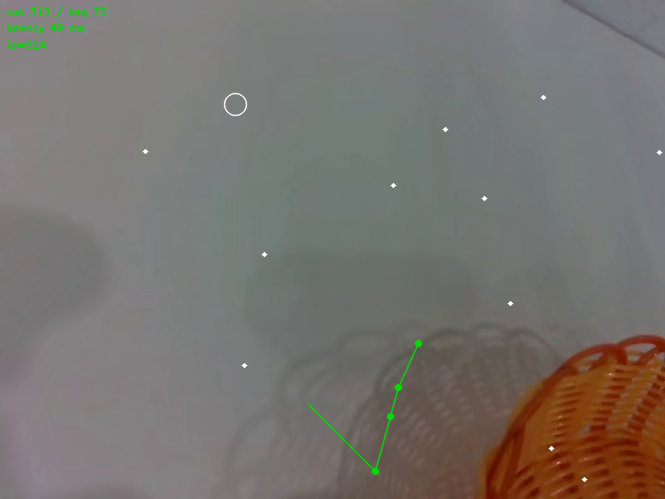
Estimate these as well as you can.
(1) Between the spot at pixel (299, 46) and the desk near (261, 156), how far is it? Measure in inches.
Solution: 2.7 inches
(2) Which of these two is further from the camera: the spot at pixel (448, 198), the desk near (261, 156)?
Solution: The spot at pixel (448, 198)
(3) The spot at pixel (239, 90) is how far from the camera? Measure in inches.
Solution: 10.5 inches
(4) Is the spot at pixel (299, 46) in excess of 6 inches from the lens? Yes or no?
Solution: Yes
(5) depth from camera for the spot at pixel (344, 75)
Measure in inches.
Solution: 12.3 inches
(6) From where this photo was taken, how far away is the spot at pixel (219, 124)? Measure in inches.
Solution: 10.1 inches
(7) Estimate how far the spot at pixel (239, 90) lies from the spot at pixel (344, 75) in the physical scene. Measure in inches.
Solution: 2.7 inches
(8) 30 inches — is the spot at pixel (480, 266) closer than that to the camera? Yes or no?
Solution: Yes
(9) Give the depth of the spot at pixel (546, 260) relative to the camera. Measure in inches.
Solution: 14.6 inches
